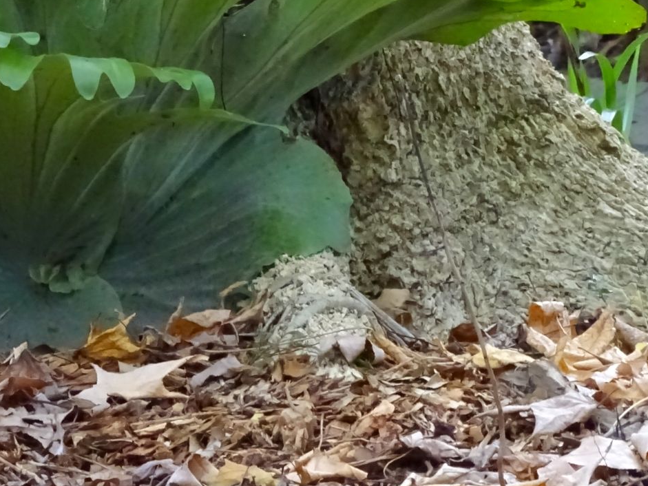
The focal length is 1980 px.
Question: What's the z-distance of the green shrub at (65, 19) from the camera in meters? Just the number.
Answer: 1.79

Question: Depth reading at the dry maple leaf at (132, 383) in meters? Just the number.
Answer: 1.72

Question: How far does the green shrub at (65, 19) sit from the dry maple leaf at (132, 383) in meters? Just the number.
Answer: 0.33

